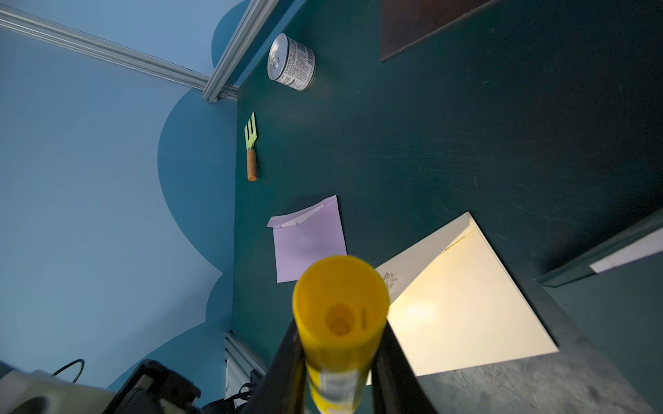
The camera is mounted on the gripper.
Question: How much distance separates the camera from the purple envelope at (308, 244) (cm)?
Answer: From the viewpoint of this photo, the purple envelope at (308, 244) is 41.0 centimetres away.

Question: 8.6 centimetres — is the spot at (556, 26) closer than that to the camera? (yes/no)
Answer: No

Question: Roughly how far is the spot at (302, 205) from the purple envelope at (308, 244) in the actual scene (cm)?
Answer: The estimated distance from the purple envelope at (308, 244) to the spot at (302, 205) is 6.9 centimetres.

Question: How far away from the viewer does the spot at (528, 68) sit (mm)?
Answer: Along the camera's viewing axis, the spot at (528, 68) is 195 millimetres out.

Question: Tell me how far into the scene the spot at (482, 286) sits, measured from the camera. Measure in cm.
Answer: The camera is separated from the spot at (482, 286) by 21.0 centimetres.

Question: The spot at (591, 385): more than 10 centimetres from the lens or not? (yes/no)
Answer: Yes

